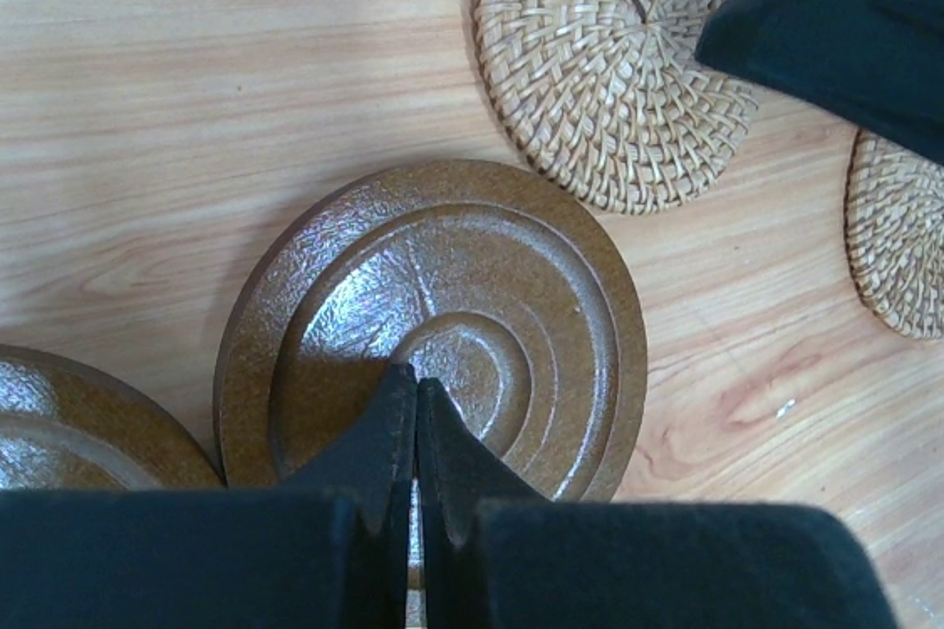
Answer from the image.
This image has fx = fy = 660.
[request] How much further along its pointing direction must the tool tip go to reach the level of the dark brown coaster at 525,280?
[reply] 0.022 m
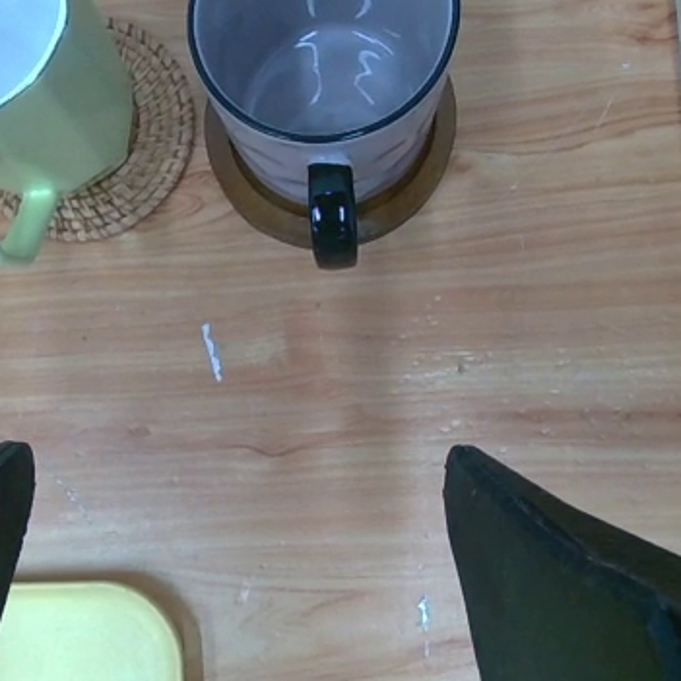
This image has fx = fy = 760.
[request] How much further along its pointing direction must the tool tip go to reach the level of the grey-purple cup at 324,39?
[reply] 0.230 m
